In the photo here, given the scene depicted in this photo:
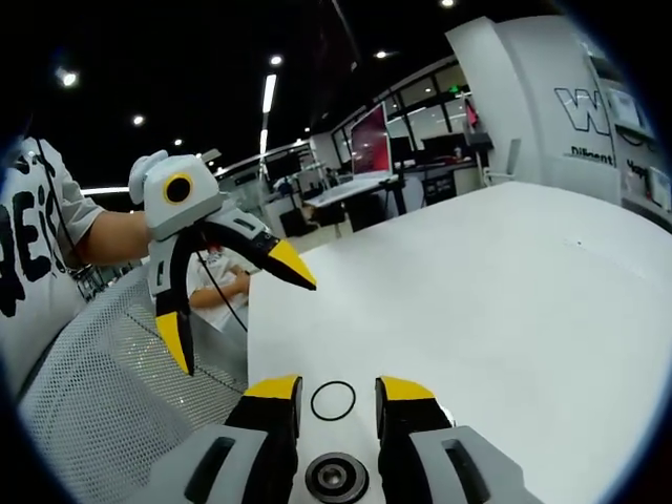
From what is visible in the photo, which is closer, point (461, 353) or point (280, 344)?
point (461, 353)

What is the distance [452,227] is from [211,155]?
4456mm

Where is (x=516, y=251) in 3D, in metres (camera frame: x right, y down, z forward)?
(0.309, -0.027, 0.294)

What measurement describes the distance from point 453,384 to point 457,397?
1.4cm

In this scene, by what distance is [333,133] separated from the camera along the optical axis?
4388 millimetres

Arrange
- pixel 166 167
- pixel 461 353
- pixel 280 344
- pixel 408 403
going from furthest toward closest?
pixel 280 344, pixel 461 353, pixel 166 167, pixel 408 403

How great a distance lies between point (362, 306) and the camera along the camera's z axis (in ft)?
0.986

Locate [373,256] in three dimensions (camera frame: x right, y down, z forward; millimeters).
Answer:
(68, -20, 432)

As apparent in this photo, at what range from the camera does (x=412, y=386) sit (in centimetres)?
8.5

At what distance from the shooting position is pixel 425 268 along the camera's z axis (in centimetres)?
34.0

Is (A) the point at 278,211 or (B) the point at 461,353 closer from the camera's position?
(B) the point at 461,353

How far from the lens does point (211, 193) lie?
17.4cm

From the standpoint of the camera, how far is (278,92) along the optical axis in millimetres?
2521

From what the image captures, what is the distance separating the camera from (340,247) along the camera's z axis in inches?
20.90

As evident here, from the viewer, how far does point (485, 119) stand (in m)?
1.501

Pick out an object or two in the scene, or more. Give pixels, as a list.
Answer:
- ring (333,399)

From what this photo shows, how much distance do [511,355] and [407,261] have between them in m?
0.246

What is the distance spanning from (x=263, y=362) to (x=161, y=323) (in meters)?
0.152
